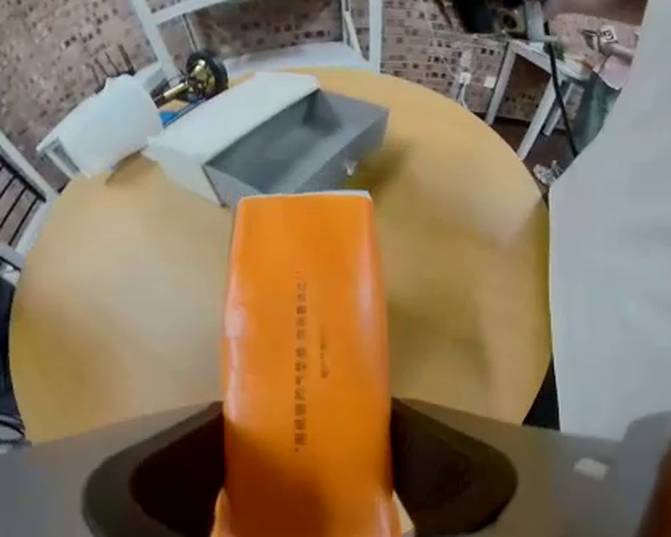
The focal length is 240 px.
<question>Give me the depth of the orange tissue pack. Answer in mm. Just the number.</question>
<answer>97</answer>
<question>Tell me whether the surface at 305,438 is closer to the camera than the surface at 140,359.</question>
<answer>yes</answer>
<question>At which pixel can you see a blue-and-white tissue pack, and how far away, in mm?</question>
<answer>not found</answer>
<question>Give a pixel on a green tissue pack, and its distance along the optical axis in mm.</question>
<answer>green tissue pack not visible</answer>
